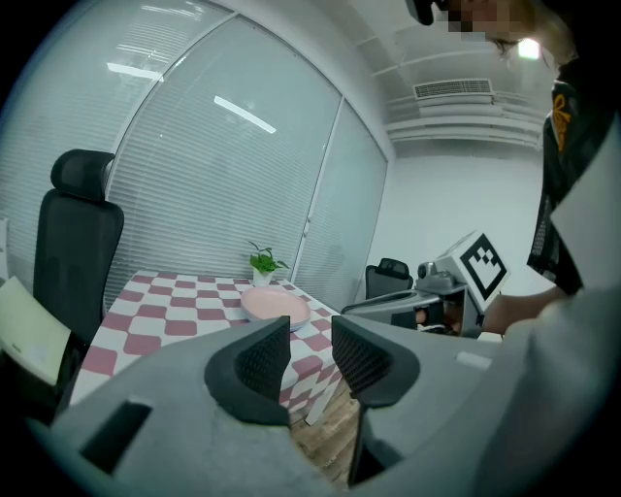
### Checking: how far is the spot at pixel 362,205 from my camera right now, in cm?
149.2 centimeters, roughly.

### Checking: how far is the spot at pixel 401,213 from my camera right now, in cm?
166.5 centimeters, roughly.

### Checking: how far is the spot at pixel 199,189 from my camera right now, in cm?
56.0 centimeters, roughly.

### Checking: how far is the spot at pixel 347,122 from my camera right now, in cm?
110.6 centimeters, roughly.

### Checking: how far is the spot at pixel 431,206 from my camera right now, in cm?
144.6 centimeters, roughly.

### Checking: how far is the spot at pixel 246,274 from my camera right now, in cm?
81.2 centimeters, roughly.

